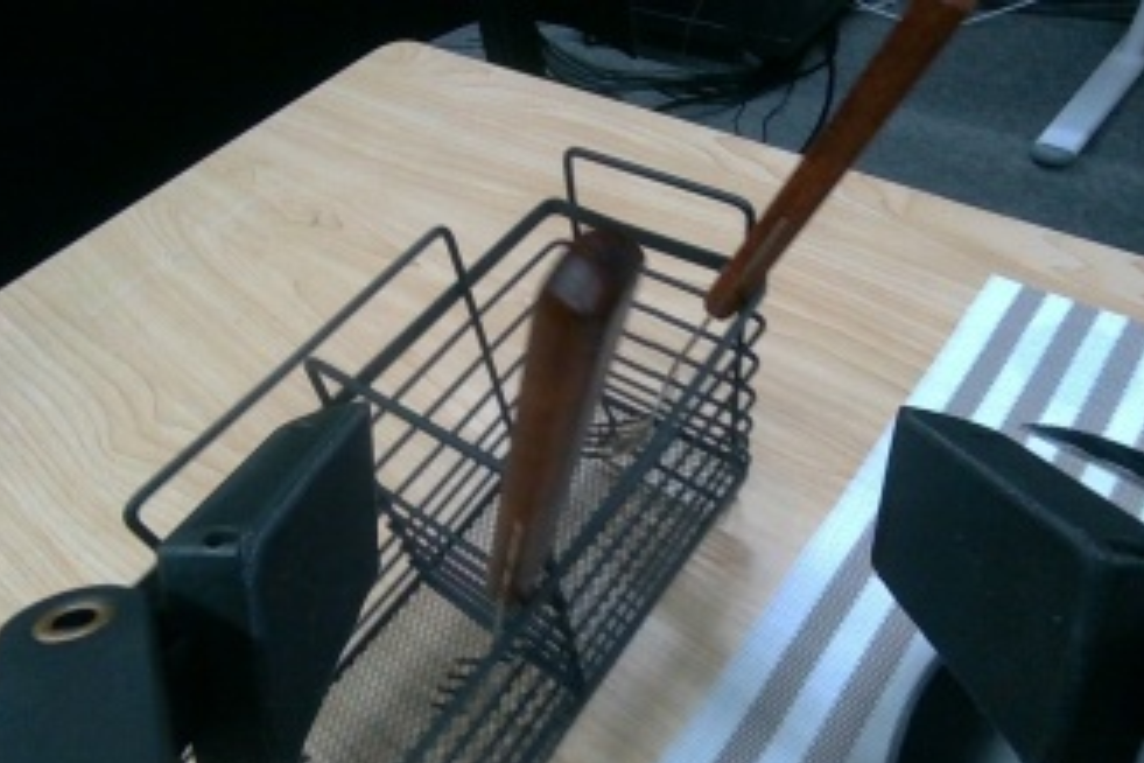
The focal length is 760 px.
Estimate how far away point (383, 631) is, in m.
0.295
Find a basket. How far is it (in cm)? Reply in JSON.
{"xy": [432, 656], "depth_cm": 28.6}
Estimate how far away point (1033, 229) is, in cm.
39.0
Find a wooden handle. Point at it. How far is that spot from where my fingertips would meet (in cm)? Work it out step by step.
Where the fingertips would meet: at (611, 478), depth ≈ 11.2 cm
Wooden handle: at (582, 306), depth ≈ 9.2 cm
Ahead = object depth − fingertip depth = 9.2 − 11.2 = -2.0 cm
Right of the fingertips ≈ -0.5 cm
Down from the fingertips ≈ -2.2 cm
Distance = √(ahead² + right² + down²) = √((-2.0)² + (-0.5)² + (-2.2)²) = 3.0 cm
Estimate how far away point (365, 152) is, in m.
0.530
